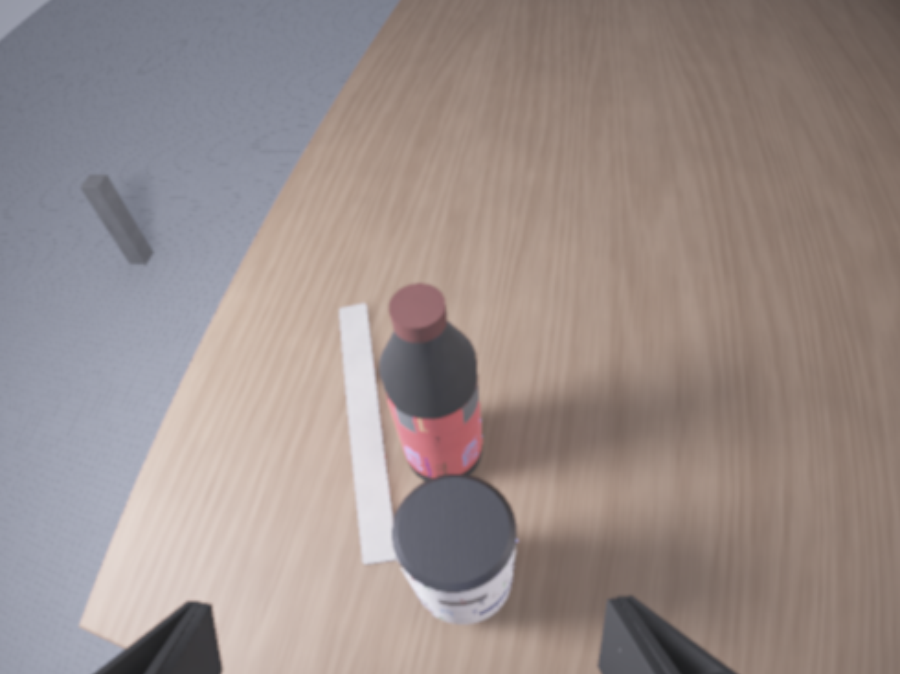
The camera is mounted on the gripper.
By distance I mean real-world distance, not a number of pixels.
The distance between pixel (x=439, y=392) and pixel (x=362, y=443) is 5.9 inches.
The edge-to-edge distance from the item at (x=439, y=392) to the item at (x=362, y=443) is 0.7 inches.
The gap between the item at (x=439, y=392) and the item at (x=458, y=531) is 1.6 inches.
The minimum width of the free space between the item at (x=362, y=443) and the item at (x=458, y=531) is 0.7 inches.
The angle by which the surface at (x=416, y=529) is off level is 0°.
